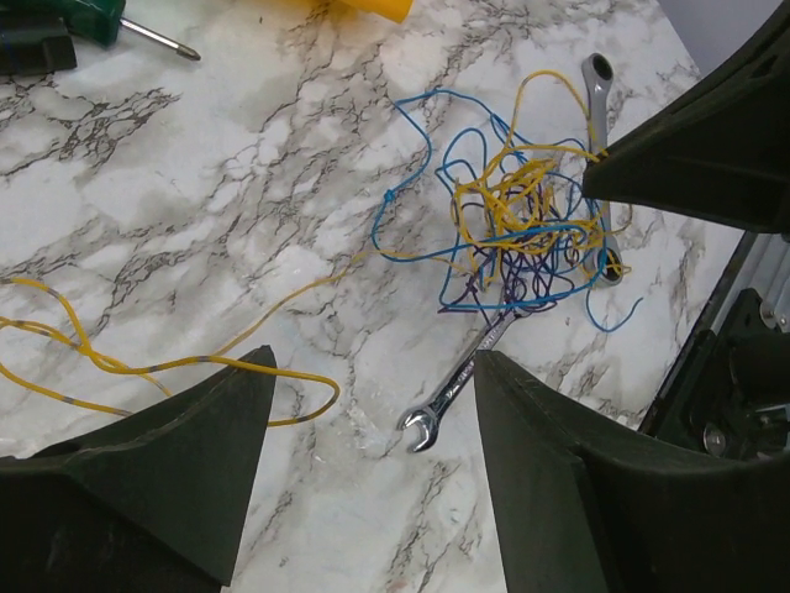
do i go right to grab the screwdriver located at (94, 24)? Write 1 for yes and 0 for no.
0

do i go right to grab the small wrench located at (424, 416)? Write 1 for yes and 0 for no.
1

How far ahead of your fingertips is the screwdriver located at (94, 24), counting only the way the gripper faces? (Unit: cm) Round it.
17 centimetres

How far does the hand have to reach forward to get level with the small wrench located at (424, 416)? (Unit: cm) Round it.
5 centimetres

